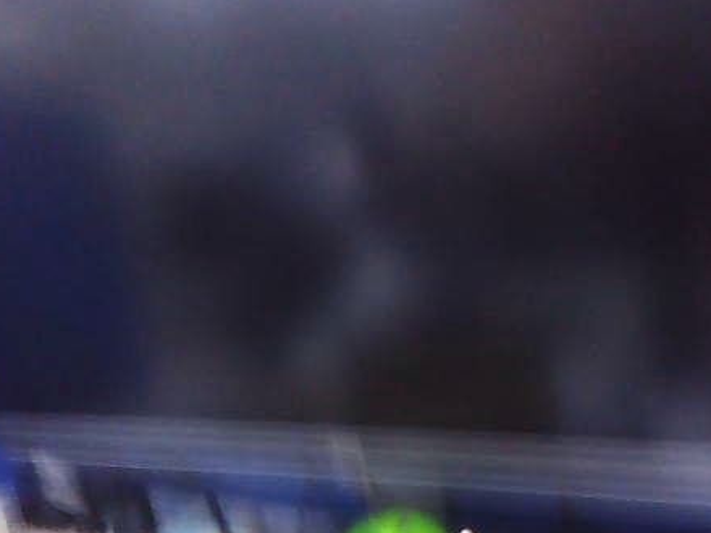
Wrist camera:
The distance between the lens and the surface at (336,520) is 671 mm.
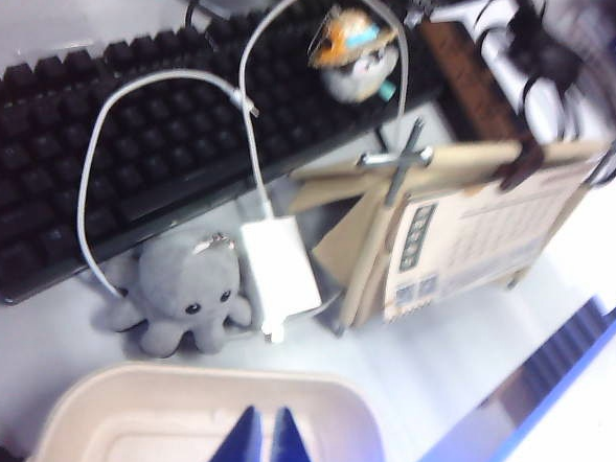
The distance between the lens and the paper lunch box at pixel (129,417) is 280 mm.
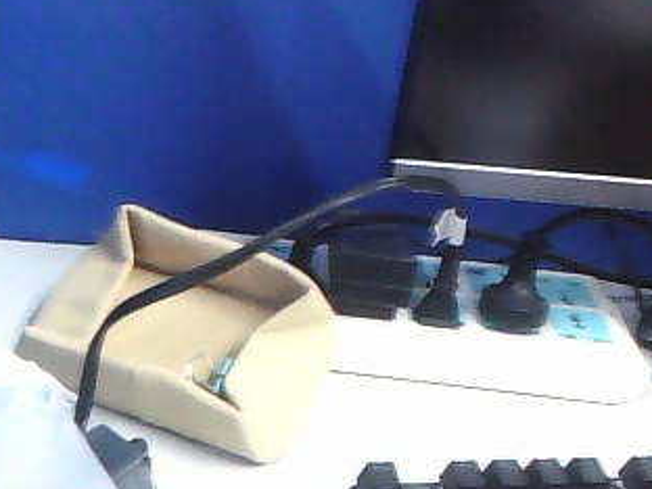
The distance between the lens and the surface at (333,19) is 568 mm.
